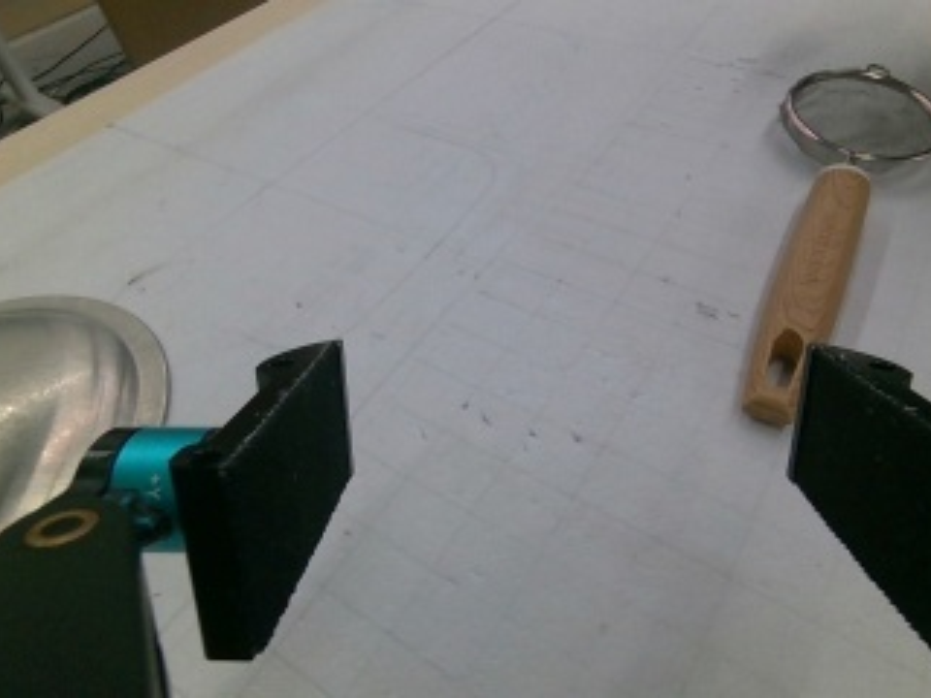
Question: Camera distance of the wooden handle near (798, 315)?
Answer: roughly 21.0 cm

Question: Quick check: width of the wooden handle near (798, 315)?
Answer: roughly 2.3 cm

